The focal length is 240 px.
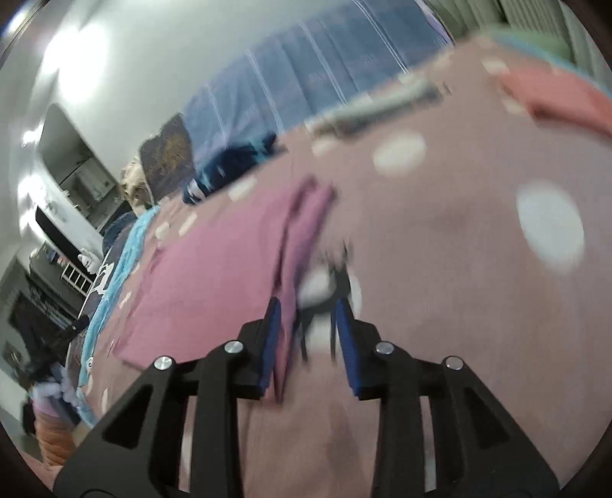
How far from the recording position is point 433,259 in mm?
141

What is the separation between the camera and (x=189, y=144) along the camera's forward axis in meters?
1.135

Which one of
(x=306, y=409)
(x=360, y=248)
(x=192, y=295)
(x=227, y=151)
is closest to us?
(x=306, y=409)

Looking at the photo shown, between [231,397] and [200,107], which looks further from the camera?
[200,107]

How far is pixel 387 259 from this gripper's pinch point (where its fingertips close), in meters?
0.075

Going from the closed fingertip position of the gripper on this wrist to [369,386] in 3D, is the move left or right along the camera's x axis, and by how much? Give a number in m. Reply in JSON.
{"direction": "right", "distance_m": 0.020}

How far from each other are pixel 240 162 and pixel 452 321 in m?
0.505

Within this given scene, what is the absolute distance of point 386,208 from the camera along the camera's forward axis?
0.195 m

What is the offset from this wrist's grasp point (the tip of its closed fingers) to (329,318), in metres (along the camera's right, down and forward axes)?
(0.017, 0.018, 0.037)

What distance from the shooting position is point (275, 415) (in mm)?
131

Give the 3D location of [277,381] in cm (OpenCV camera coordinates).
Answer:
(-1.9, 10.0, 14.9)

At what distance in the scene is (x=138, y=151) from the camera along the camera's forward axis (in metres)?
1.229

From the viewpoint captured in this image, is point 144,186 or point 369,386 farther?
point 144,186

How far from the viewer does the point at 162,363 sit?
2.51 inches

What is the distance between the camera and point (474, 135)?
0.558 ft

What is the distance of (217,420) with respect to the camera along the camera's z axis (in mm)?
45

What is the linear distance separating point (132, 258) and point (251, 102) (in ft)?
2.849

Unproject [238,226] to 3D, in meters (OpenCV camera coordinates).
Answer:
(-0.091, -0.023, 0.320)

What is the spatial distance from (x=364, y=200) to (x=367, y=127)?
0.177m

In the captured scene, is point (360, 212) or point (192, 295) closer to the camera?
point (360, 212)

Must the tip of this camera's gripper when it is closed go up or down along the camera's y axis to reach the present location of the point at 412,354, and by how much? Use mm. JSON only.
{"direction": "down", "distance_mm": 28}

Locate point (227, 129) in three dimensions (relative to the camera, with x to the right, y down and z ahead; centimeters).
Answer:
(-38.4, -56.7, 103.1)

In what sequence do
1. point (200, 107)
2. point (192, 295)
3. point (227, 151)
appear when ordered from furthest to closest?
1. point (200, 107)
2. point (227, 151)
3. point (192, 295)

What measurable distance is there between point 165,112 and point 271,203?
57.70 inches

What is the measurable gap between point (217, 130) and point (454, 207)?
1200mm

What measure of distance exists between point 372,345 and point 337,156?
284 mm

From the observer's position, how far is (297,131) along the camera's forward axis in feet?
2.606
